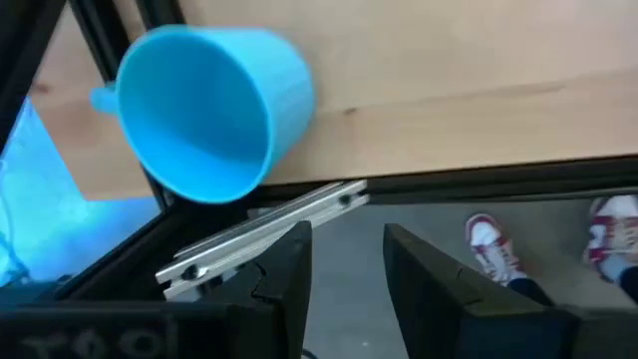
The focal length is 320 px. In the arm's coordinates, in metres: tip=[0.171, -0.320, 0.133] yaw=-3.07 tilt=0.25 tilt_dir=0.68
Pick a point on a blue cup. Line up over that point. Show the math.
Blue cup: at (208, 110)
Where the gripper would land: (375, 120)
Gap right in the image: about -0.119 m
Gap up in the image: about 0.005 m
Image right, in the arm's axes = (cos(yaw), sin(yaw)) = (cos(-3.07), sin(-3.07)) = (-0.997, -0.072)
Image up, in the arm's axes = (-sin(yaw), cos(yaw)) = (0.072, -0.997)
Move = gap right * image right + gap up * image up = -0.119 * (-0.997, -0.072) + 0.005 * (0.072, -0.997) = (0.119, 0.004) m
New position = tip + move = (0.171, -0.320) + (0.119, 0.004) = (0.290, -0.316) m
Distance to move = sqrt(0.119^2 + 0.004^2) = 0.119 m
Lined up before the move (within 0.02 m)? 0.119 >= 0.02, so no
